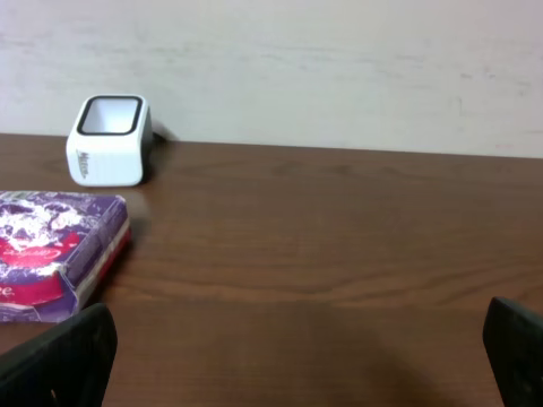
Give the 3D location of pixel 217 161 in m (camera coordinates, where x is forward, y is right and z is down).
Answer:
(0.566, -0.080, -0.065)

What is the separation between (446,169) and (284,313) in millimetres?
398

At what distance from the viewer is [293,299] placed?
0.327 metres

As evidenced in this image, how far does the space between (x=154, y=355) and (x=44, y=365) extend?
0.739ft

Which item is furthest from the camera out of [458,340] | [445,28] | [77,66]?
[77,66]

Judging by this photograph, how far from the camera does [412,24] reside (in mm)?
507

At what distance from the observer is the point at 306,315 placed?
31.1cm

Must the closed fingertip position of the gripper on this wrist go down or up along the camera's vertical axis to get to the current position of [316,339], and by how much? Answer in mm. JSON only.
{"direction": "down", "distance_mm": 74}

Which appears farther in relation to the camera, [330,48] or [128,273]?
[330,48]

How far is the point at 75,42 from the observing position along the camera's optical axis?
1.761ft

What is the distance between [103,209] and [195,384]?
0.578 ft

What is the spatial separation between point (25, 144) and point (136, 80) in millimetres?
208

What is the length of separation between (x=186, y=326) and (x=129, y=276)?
8.5 centimetres

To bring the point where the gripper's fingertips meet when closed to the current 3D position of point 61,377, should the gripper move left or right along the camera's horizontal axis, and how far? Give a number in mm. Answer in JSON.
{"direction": "left", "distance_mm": 47}

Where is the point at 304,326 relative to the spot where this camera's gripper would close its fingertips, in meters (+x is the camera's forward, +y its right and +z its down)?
(0.207, 0.022, 0.067)

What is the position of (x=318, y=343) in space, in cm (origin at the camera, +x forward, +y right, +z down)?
(28.7, 3.8, 11.0)

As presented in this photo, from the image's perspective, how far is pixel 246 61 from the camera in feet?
1.778

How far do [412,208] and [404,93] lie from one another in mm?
204

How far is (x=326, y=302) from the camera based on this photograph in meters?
0.324

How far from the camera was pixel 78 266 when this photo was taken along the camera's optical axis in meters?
0.291

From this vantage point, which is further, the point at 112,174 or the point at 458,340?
the point at 112,174

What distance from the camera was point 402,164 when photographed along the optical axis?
57.4 centimetres

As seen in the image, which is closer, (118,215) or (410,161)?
(118,215)

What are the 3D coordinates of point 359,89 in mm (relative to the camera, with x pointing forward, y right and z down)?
(559, 136, -176)

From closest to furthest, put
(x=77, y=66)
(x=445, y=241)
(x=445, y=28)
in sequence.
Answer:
(x=445, y=241), (x=445, y=28), (x=77, y=66)

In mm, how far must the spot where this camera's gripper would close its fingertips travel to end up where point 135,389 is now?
208

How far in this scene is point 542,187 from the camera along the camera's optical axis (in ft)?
1.718
